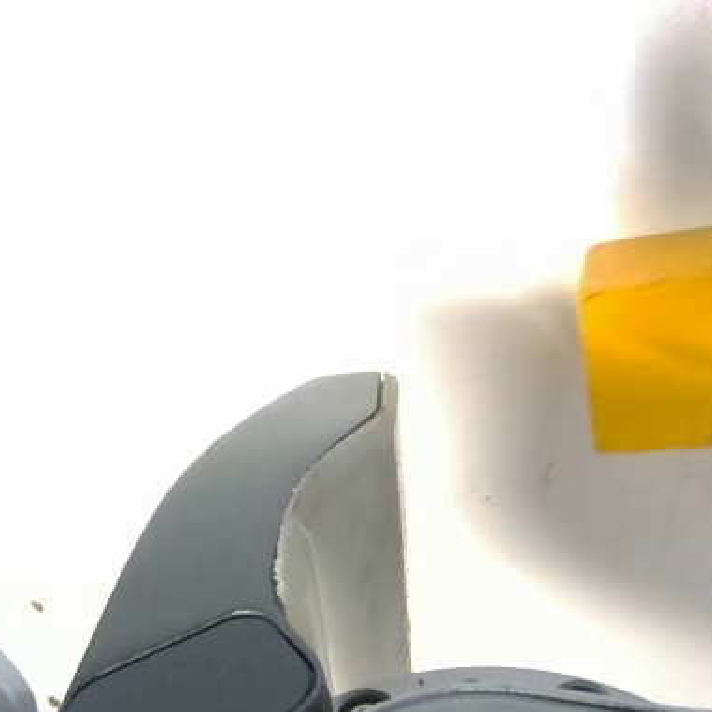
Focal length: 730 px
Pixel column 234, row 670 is 6.1 inches above the tabletop.
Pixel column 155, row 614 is 5.9 inches above the tabletop.
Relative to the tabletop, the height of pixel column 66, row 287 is 0.0 inches.
